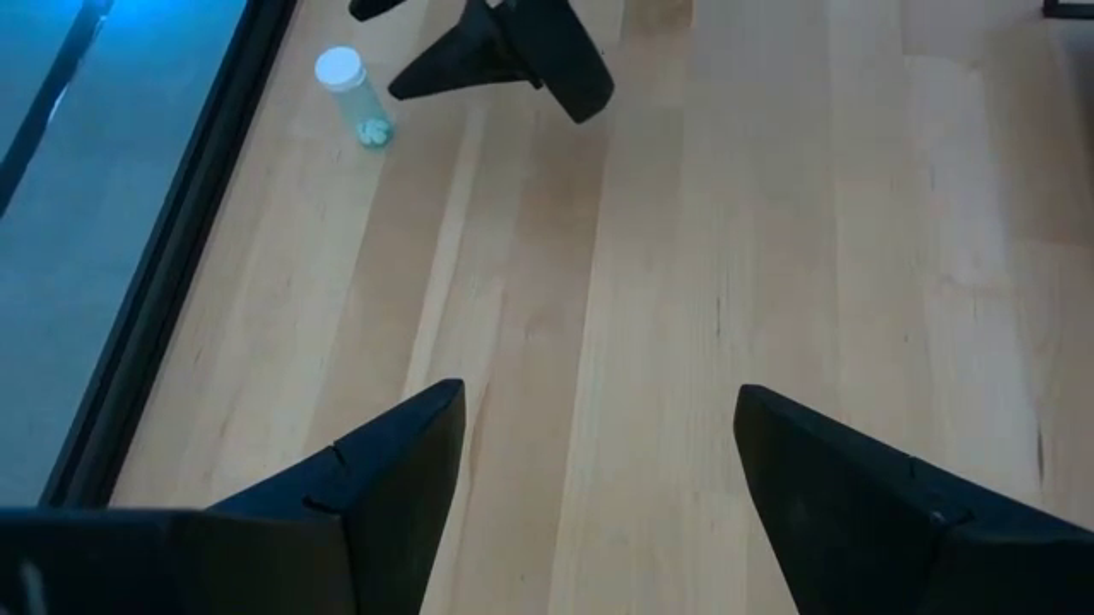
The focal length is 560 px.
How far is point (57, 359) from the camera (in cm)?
124.7
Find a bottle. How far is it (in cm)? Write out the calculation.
Pixel: (339, 67)
Edge pixels: (330, 50), (378, 147)
Size in pixels = sqrt((378 - 330)^2 + (147 - 50)^2) = 108 px
Actual size ≈ 6.4 cm
Depth = focal length * actual size / size in pixels = 560 * 6.4 / 108 = 33.2 cm
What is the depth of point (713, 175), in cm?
34.3
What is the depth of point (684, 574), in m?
0.270
